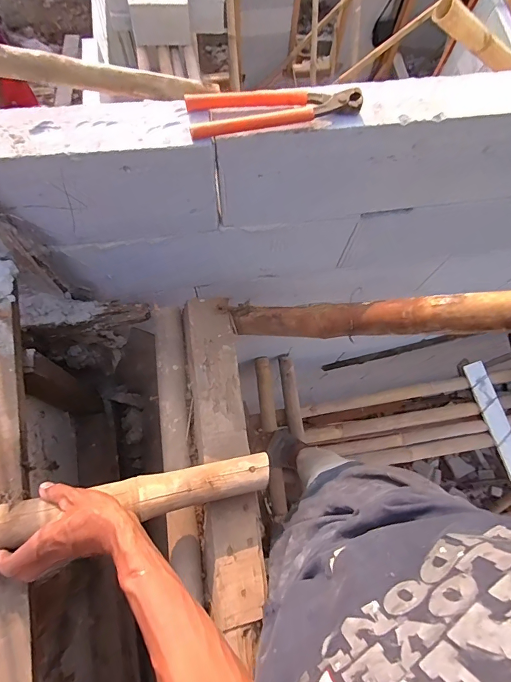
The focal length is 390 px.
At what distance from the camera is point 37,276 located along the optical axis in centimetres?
68.9

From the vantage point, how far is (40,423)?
768 millimetres

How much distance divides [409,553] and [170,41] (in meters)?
2.712

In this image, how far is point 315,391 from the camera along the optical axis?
270.3 centimetres

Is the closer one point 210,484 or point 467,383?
point 210,484

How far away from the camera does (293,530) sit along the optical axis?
22.59 inches

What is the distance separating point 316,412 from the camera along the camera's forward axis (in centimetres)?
157.2

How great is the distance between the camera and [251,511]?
0.600m

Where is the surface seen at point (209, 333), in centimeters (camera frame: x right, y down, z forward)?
(-8.0, -1.3, 68.0)

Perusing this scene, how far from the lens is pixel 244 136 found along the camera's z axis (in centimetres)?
49.6

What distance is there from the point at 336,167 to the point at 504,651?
0.570 meters

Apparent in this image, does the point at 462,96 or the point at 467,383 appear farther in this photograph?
the point at 467,383

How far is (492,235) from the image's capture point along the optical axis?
1.099 m

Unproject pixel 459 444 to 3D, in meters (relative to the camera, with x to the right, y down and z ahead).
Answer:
(0.829, 0.422, 1.581)

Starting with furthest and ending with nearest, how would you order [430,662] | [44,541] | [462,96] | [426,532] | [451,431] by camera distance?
[451,431] > [462,96] > [44,541] > [426,532] > [430,662]

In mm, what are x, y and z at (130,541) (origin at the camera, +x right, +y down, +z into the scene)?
(-137, 220, 427)

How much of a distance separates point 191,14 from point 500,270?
211.2 centimetres

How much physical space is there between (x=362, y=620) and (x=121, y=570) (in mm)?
261

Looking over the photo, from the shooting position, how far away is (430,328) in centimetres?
53.0

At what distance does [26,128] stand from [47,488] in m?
0.446

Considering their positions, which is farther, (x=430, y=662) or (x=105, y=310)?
(x=105, y=310)

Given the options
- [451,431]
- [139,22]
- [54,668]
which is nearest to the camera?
[54,668]

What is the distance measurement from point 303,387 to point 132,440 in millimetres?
1858
